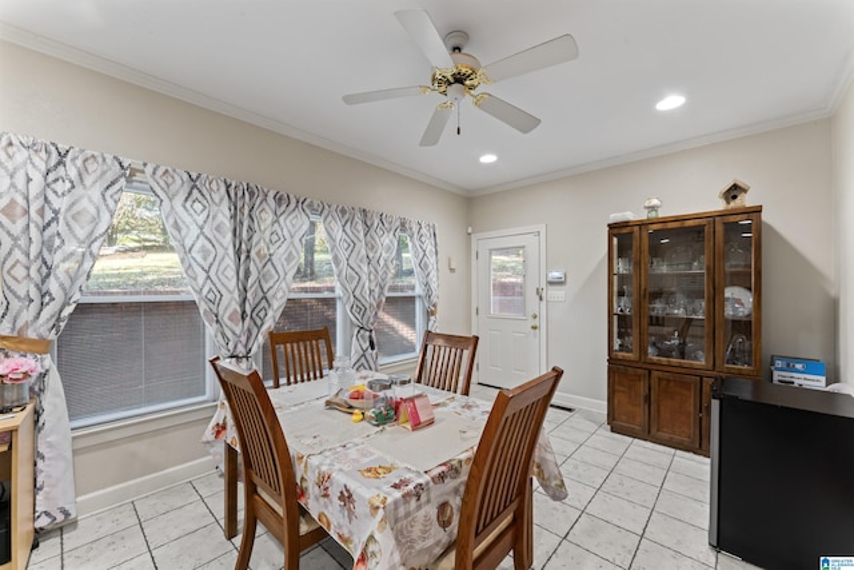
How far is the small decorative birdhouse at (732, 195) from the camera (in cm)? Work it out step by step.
Opposite edges: (719, 193), (748, 193)
Actual size ≈ 22.0 cm
Size in pixels = 748 − 719 = 29 px
Focal length ≈ 360 px
Depth = focal length × actual size / size in pixels = 360 × 22.0 / 29 = 273.1 cm
